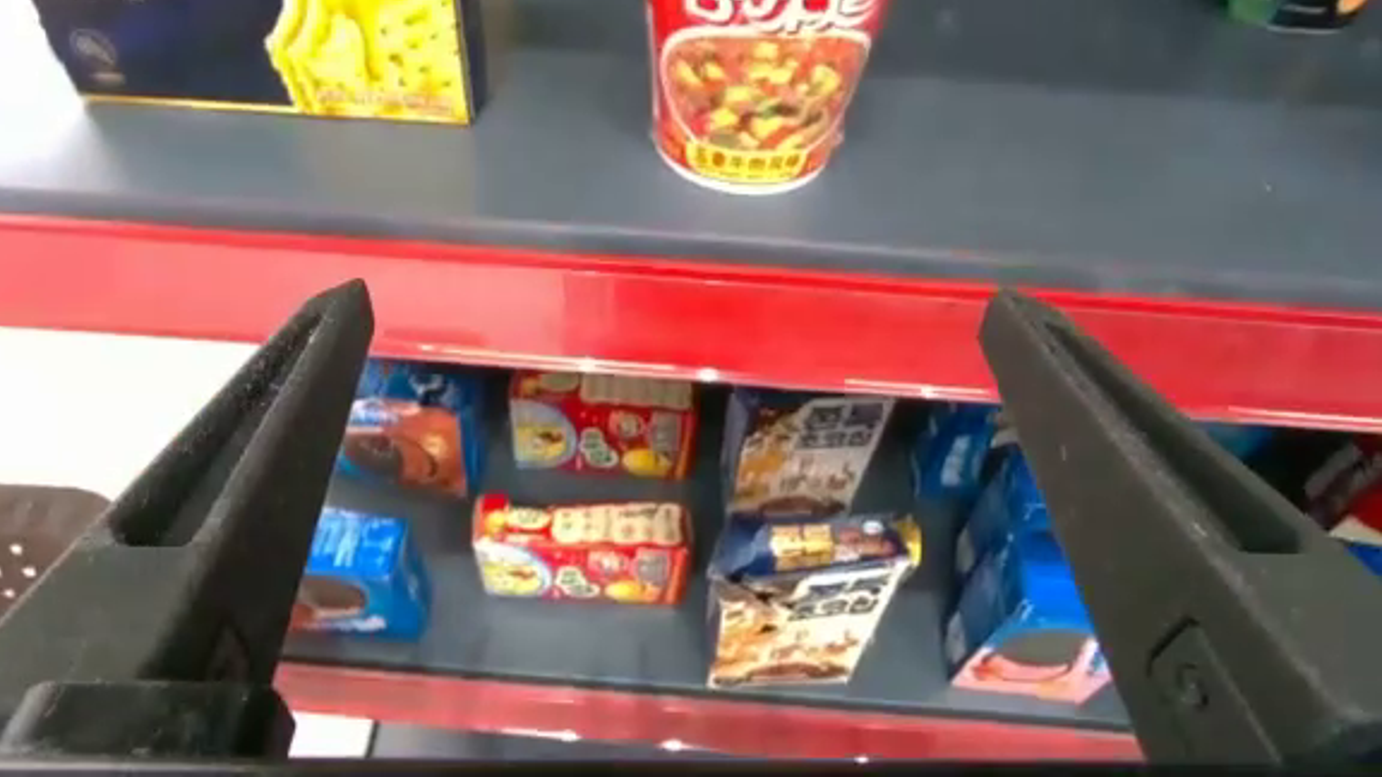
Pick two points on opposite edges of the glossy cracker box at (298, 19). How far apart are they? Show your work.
Real size ≈ 15.8 cm
Endpoints: (41, 19), (478, 19)
Size in pixels = 478 - 41 = 437 px
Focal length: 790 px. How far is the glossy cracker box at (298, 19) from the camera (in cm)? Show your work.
Distance = focal length * real size / size in pixels = 790 * 15.8 / 437 = 28.6 cm
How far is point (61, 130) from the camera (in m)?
0.285
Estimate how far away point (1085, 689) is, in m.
0.542
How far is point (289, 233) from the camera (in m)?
0.264
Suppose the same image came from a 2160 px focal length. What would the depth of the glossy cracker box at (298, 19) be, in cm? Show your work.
Distance = focal length * real size / size in pixels = 2160 * 15.8 / 437 = 78.1 cm
